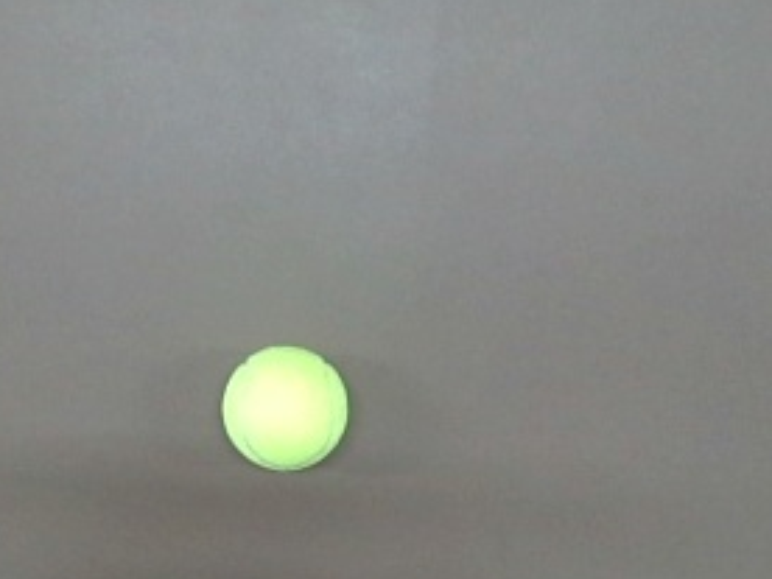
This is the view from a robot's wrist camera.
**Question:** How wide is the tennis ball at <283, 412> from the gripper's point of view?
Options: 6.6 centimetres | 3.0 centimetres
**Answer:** 6.6 centimetres

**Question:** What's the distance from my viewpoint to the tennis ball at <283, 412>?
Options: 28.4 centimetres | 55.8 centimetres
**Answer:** 55.8 centimetres

